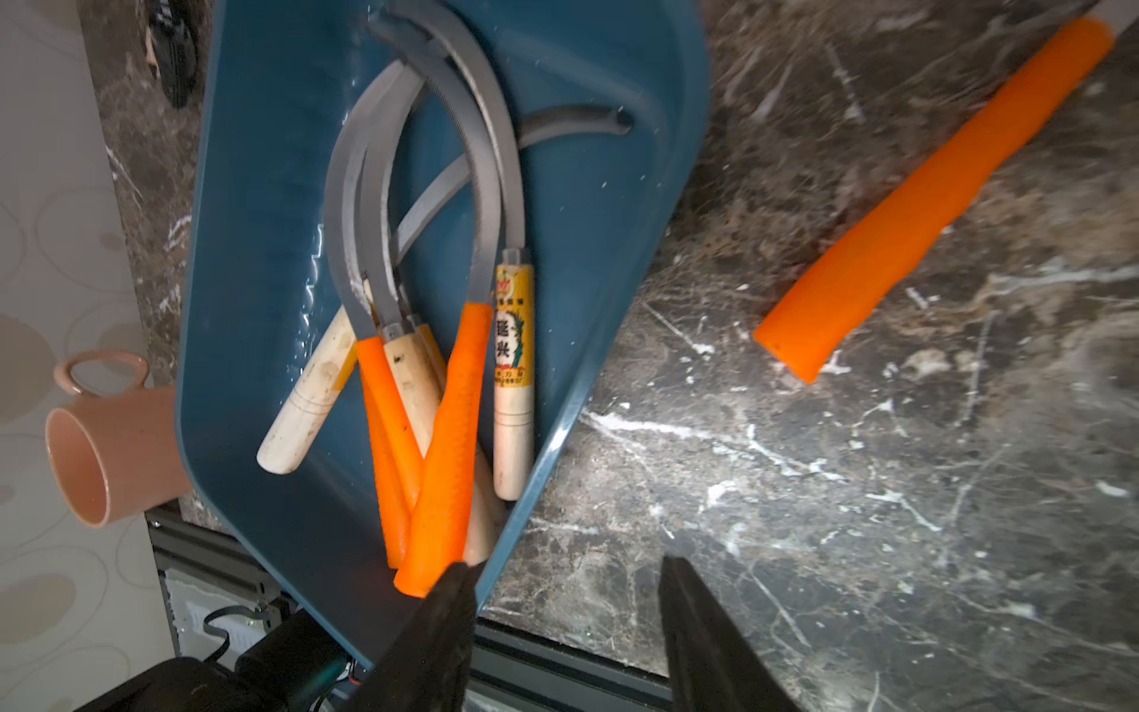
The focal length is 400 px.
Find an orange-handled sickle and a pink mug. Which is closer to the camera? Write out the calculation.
Orange-handled sickle: at (840, 290), depth ≈ 16.4 cm
Pink mug: at (113, 443), depth ≈ 28.6 cm
Depths: 16.4 < 28.6
Answer: orange-handled sickle
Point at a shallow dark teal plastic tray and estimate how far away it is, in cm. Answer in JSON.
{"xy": [294, 60], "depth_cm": 22.3}
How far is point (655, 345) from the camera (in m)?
0.215
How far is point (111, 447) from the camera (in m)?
0.285
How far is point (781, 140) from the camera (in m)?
0.180
